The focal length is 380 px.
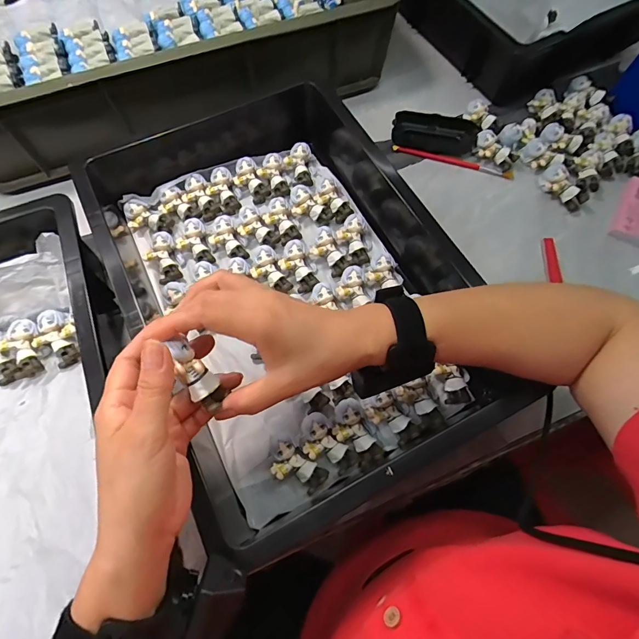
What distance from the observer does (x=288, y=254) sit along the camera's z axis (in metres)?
0.43

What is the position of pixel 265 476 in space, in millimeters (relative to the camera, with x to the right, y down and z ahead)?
(-52, 150, 362)

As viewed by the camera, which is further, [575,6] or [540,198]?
[575,6]

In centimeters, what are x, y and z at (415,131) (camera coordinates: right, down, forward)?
(12.9, -25.5, 51.3)

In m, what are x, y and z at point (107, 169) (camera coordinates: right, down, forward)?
(-0.251, -0.178, 0.449)

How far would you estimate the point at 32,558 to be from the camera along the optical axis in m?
0.30

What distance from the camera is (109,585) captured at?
19.2cm

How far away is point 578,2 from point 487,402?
0.68m

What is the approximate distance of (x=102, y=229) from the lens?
368 millimetres

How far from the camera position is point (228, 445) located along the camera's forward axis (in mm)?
369

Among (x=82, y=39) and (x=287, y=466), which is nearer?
(x=287, y=466)

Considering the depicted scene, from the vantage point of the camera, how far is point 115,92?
17.24 inches

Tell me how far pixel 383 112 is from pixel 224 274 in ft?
1.34

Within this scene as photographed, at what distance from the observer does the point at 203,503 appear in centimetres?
27.5

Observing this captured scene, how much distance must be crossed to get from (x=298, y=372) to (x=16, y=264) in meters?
0.33

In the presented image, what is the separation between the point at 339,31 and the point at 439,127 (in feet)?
0.56

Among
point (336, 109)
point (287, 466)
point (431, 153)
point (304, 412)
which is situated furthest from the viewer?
point (431, 153)

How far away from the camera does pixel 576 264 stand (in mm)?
427

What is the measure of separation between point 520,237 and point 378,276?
0.18 meters

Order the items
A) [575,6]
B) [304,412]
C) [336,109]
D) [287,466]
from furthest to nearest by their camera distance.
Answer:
[575,6]
[336,109]
[304,412]
[287,466]

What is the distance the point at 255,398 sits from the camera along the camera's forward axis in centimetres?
25.6

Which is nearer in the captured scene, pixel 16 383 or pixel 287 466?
pixel 287 466

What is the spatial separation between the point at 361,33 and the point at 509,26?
178 millimetres
